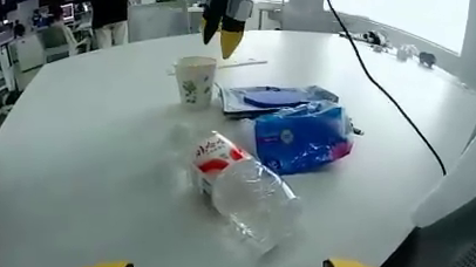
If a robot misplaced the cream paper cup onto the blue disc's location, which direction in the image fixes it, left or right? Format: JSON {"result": "left"}
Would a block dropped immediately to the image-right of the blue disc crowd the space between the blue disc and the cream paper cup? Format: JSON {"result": "no"}
